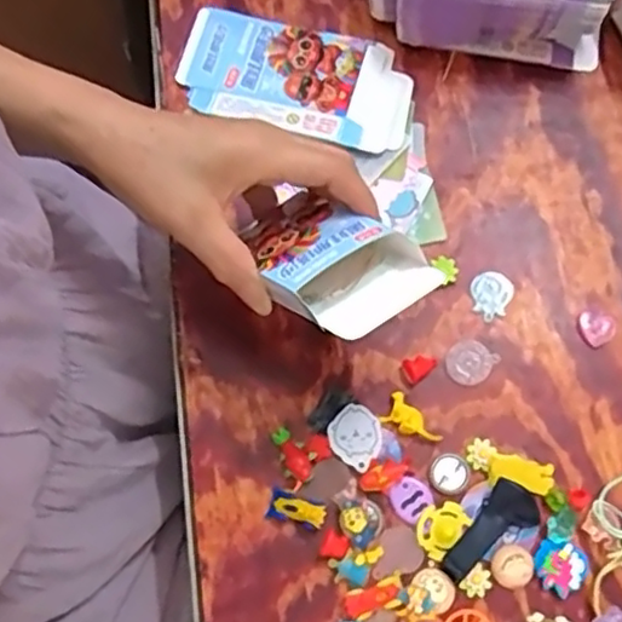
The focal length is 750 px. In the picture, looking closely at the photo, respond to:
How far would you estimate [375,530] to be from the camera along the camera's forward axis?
41.2cm

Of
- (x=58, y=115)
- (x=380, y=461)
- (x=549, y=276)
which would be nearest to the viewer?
(x=58, y=115)

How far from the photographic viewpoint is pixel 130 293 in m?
0.48

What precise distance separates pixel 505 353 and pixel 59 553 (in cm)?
27.8

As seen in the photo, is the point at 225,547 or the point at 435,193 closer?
the point at 225,547

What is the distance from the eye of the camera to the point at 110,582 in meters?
0.44

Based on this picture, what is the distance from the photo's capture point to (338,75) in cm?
51.3

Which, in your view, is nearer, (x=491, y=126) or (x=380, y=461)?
(x=380, y=461)

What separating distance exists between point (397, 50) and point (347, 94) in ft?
0.18

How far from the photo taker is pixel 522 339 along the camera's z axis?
0.46 metres

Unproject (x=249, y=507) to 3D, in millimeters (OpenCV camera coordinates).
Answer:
(-35, 113, 427)

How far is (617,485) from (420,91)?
28.8 centimetres

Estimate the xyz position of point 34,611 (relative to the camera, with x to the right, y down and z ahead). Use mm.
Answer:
(-145, 158, 392)

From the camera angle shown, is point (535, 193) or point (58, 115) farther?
point (535, 193)

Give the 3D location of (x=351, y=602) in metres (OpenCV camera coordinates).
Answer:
(0.022, 0.160, 0.406)

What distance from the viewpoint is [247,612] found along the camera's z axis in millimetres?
409

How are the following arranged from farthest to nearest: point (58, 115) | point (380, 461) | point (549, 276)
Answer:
point (549, 276)
point (380, 461)
point (58, 115)

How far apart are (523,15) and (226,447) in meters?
0.33

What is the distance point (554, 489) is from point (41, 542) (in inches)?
11.04

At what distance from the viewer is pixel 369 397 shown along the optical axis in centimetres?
45.3

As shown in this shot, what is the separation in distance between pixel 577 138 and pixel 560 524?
25.6 cm

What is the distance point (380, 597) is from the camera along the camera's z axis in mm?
404

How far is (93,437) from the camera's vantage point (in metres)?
0.42
